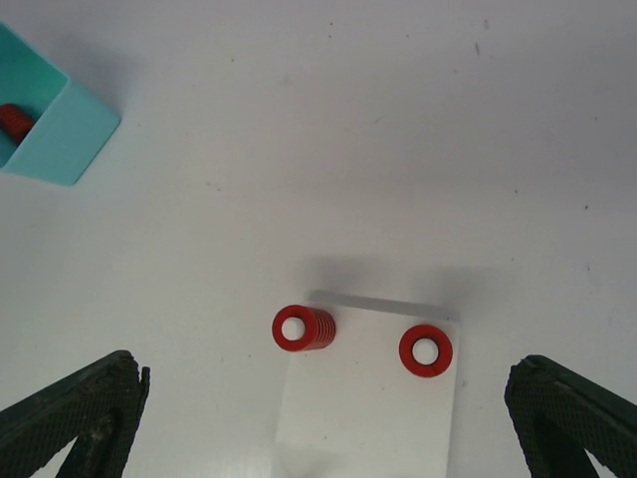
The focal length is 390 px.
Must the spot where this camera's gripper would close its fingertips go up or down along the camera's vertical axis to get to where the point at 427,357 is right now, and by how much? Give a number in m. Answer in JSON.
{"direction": "down", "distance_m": 0.033}

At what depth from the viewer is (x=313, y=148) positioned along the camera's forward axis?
0.348 m

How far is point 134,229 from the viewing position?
38.2cm

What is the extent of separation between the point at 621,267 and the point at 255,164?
11.65 inches

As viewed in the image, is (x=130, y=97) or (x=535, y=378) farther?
(x=130, y=97)

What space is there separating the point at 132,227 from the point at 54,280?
0.342 feet

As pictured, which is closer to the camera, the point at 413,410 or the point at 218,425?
the point at 413,410

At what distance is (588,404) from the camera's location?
0.218 ft

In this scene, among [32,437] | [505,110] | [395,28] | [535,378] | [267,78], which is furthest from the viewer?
[267,78]

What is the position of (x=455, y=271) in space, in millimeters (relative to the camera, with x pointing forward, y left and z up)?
(291, -101, -23)

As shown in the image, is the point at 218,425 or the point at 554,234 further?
the point at 218,425

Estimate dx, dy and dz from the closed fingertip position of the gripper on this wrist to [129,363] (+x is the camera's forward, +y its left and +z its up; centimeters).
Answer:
(-0.7, 4.4, 0.5)

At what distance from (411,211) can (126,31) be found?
39.9 cm

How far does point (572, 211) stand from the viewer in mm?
277

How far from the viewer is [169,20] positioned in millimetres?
436

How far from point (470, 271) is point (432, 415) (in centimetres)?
10.5

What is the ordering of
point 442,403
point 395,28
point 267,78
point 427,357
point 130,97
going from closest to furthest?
point 427,357 → point 442,403 → point 395,28 → point 267,78 → point 130,97

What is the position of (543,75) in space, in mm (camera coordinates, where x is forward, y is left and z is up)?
(306, -178, 131)

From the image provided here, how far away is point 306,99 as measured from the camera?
362 mm

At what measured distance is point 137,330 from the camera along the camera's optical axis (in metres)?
0.355

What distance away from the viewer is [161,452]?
1.057 ft

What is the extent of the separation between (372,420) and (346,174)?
0.632ft

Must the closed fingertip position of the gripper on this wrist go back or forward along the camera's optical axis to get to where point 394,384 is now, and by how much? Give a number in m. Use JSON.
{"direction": "forward", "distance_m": 0.176}

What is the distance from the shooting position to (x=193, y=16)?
16.81 inches

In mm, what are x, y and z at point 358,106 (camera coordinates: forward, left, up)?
(345, -34, 119)

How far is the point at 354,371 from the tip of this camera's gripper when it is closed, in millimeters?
197

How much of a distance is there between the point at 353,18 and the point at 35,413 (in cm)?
39.6
